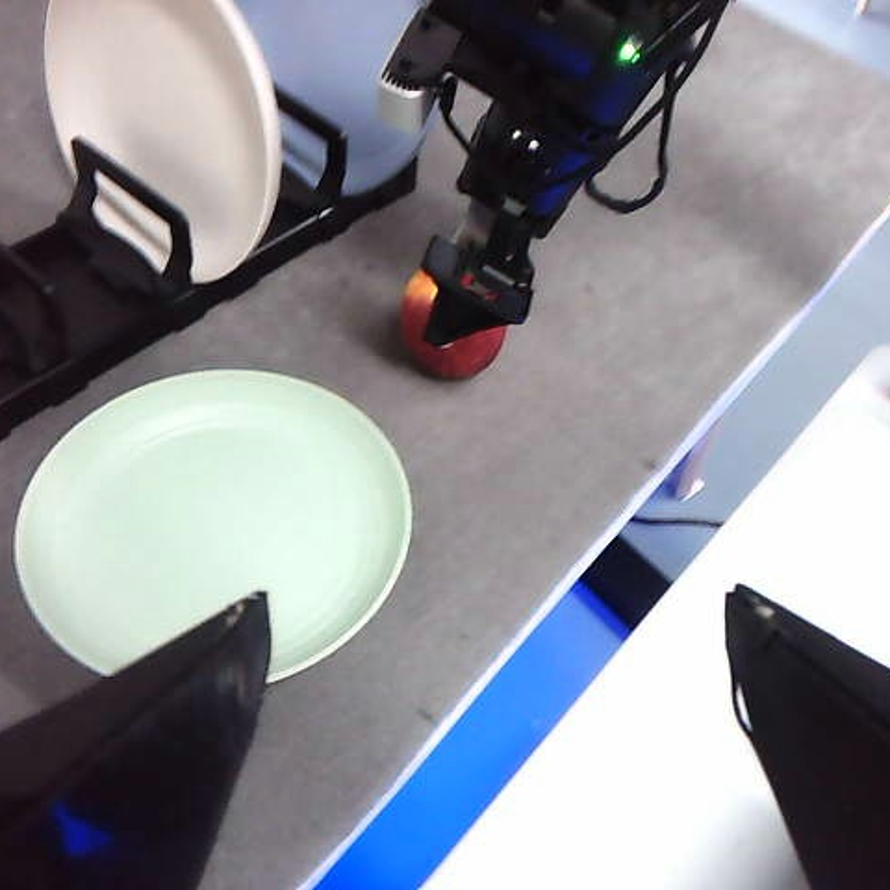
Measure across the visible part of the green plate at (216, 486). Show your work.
Physical span ≈ 20.1 cm
Edge pixels: (20, 515), (409, 532)
Span in pixels = √((409 - 20)² + (532 - 515)²) = 389 px
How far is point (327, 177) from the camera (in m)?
0.61
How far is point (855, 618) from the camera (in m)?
0.51
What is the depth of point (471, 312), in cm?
49.5
